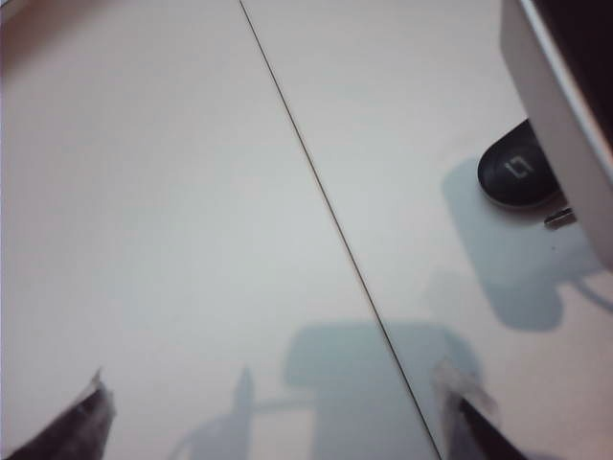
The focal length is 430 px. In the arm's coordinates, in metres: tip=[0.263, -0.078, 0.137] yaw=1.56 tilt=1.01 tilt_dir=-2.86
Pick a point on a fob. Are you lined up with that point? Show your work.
Fob: pixel (518, 173)
Going straight down, the gripper lands at: (399, 423)
Gap right in the image ≈ 0.063 m
Gap up in the image ≈ 0.098 m
Image right, in the arm's axes = (cos(yaw), sin(yaw)) = (cos(1.56), sin(1.56)) = (0.011, 1.000)
Image up, in the arm's axes = (-sin(yaw), cos(yaw)) = (-1.000, 0.011)
Move = gap right × image right + gap up × image up = 0.063 × (0.011, 1.000) + 0.098 × (-1.000, 0.011) = (-0.097, 0.064) m
Target = tip + move = (0.263, -0.078) + (-0.097, 0.064) = (0.166, -0.014) m
Distance to move = √((-0.097)² + 0.064²) = 0.116 m
Lined up (within 0.02 m)? 0.116 ≥ 0.02, so no
